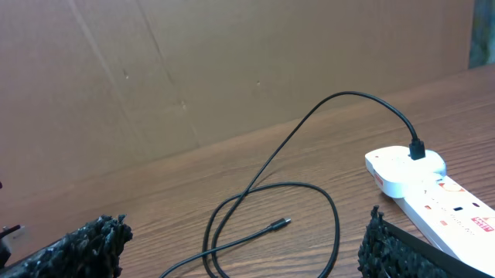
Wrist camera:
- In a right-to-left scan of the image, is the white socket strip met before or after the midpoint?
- Before.
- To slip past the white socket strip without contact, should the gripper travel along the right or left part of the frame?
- Left.
